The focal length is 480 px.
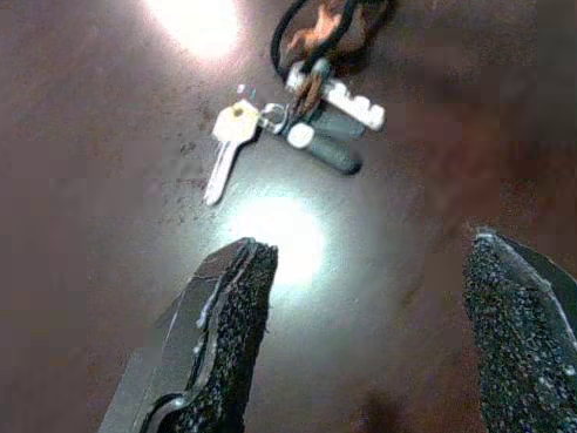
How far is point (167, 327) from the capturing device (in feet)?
0.26

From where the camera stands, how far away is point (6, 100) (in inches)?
10.50

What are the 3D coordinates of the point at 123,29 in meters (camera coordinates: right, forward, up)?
(-0.092, 0.268, 0.104)

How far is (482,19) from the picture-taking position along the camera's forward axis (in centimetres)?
20.2

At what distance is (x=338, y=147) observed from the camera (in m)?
0.19

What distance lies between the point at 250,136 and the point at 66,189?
0.09 metres

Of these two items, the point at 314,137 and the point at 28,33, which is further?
the point at 28,33

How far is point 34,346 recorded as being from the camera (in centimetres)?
19.1

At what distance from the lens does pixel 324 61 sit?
0.671 ft

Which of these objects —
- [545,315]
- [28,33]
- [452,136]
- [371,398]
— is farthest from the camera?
[28,33]

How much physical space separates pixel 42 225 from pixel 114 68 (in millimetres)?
91

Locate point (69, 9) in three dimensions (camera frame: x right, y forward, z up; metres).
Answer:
(-0.132, 0.291, 0.125)

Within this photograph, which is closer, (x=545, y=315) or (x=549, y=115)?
(x=545, y=315)

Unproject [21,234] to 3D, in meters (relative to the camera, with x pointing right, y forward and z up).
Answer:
(-0.118, 0.219, -0.008)

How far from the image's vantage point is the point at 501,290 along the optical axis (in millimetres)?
86

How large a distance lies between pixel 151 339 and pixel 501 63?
177 millimetres

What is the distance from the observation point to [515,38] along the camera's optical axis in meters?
0.19

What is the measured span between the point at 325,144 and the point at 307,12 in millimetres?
78

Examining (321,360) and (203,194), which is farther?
(203,194)

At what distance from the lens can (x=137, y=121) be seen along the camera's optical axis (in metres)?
0.23

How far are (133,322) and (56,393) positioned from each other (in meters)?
0.04

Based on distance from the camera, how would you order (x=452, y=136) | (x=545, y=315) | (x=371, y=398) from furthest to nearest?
1. (x=452, y=136)
2. (x=371, y=398)
3. (x=545, y=315)

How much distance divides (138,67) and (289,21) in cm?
8.6
